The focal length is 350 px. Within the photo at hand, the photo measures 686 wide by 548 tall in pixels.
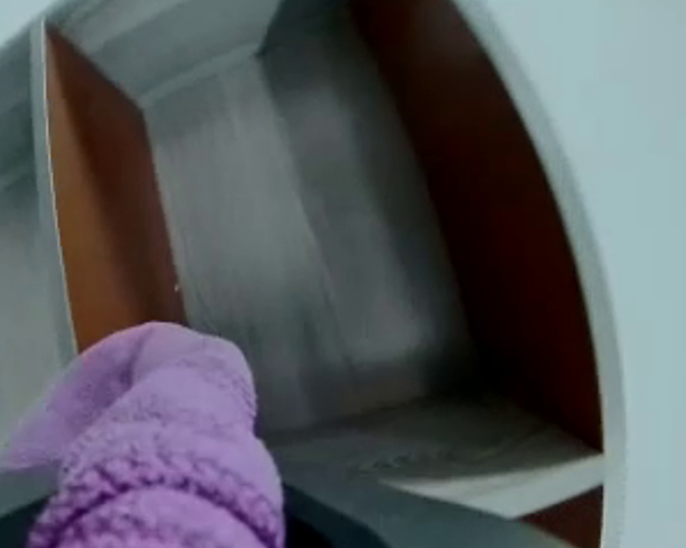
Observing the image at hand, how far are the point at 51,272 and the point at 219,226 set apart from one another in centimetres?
14.8

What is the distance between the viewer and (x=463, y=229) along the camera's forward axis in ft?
0.754

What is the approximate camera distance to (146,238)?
8.56 inches

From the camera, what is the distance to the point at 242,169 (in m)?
0.267

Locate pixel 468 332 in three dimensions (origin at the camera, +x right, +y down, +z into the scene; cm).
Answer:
(9.2, 4.2, 26.7)

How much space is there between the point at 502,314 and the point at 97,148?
0.266m

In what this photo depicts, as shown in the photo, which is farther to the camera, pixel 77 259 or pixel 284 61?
pixel 284 61

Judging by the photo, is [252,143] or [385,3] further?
[252,143]

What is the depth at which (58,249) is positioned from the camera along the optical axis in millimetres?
125

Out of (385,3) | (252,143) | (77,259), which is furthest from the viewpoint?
(252,143)

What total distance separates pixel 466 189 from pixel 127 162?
0.748 feet

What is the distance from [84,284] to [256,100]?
21.1 cm

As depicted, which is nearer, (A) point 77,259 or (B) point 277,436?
(A) point 77,259

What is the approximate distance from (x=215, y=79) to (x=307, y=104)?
0.293 feet

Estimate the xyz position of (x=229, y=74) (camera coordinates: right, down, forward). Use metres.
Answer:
(-0.088, -0.178, 0.270)

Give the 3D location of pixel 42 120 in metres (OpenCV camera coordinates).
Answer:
(-0.151, -0.085, 0.125)

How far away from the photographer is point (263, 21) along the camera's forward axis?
0.236 m

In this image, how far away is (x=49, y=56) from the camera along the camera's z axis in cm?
13.3

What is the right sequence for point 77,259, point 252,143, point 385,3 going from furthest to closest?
point 252,143 > point 385,3 > point 77,259

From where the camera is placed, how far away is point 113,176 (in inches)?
7.46

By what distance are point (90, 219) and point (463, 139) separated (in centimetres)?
20.8

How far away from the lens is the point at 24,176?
244 mm

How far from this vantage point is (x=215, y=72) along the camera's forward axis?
266 mm
